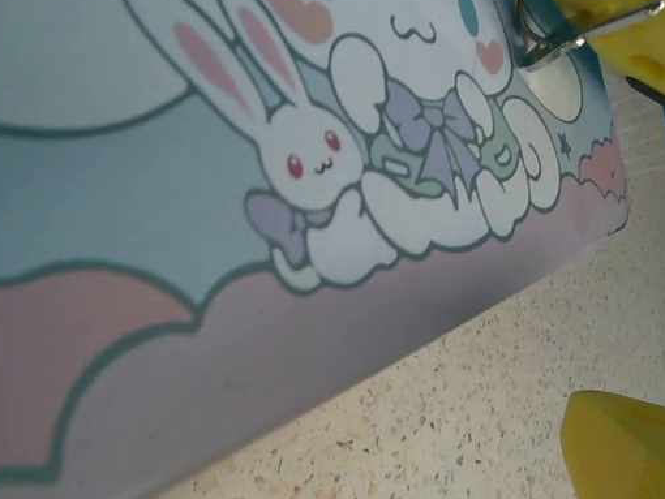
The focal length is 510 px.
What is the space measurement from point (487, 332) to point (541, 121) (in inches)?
5.20

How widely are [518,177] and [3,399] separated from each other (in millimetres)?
77

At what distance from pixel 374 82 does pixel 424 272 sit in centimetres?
2.4

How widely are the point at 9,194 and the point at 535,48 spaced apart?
3.63 inches

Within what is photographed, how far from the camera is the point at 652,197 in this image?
43.3 cm

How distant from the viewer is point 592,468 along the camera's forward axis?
8.4cm

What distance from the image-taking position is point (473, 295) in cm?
6.9

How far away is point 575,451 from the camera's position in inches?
3.54

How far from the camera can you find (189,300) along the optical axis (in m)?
0.040

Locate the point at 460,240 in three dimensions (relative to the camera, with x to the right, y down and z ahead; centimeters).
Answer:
(1.7, -0.1, 6.9)

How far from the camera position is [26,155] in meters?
0.033

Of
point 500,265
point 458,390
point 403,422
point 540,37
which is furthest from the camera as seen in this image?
point 458,390

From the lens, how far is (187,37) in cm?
4.3

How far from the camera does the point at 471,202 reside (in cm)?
7.2

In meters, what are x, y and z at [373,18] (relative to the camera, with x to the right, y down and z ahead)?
(0.005, -0.029, 0.062)

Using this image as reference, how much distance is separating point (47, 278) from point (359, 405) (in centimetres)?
13.2

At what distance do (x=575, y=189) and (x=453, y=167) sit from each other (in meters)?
0.045

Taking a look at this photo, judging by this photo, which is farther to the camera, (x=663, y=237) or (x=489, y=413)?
(x=663, y=237)

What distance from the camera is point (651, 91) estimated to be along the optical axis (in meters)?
0.105

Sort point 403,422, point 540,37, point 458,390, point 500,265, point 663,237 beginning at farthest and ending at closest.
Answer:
point 663,237 → point 458,390 → point 403,422 → point 540,37 → point 500,265

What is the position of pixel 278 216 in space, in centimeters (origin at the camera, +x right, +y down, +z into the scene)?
(-0.5, -0.3, 4.7)

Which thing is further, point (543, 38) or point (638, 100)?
point (638, 100)

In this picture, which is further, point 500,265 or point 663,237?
point 663,237
